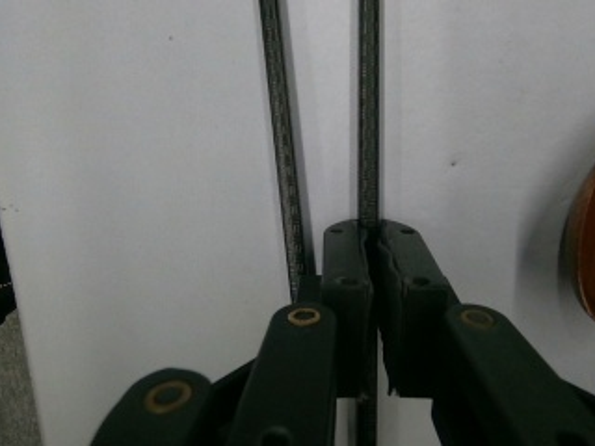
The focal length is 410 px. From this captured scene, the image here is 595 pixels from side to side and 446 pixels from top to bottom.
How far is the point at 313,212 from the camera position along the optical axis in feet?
0.337

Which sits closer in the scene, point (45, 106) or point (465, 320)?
point (465, 320)

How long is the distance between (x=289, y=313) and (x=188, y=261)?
1.83 inches

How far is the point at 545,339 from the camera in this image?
0.106m

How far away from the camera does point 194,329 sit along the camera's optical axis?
0.110 meters

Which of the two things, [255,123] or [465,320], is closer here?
[465,320]

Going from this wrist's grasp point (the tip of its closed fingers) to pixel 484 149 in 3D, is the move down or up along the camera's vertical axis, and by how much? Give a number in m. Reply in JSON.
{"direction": "up", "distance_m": 0.025}

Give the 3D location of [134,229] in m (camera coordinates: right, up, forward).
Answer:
(-0.041, -0.002, 0.106)

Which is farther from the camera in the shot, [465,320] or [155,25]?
[155,25]

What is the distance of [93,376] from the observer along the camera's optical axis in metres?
0.114

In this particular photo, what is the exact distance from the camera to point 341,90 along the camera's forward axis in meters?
0.097

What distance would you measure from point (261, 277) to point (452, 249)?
0.050 metres

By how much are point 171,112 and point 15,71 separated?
0.126 ft

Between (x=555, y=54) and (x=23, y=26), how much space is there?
0.127 m

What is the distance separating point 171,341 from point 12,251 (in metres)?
0.047

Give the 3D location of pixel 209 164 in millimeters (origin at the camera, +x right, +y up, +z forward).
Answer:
(-22, 15, 102)

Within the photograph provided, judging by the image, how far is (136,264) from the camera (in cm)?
10.8

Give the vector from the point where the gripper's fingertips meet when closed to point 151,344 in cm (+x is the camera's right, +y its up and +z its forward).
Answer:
(-5.6, -2.6, 0.0)

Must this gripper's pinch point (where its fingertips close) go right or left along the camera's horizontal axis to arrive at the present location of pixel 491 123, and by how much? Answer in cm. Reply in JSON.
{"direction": "right", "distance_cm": 3.1}

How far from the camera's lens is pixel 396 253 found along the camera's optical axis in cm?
7.6

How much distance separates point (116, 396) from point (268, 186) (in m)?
0.072

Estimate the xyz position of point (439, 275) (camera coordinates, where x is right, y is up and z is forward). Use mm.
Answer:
(25, -9, 70)

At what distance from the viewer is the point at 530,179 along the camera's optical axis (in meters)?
0.098

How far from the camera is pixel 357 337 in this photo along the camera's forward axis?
0.236ft

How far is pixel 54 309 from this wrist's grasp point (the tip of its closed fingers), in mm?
83
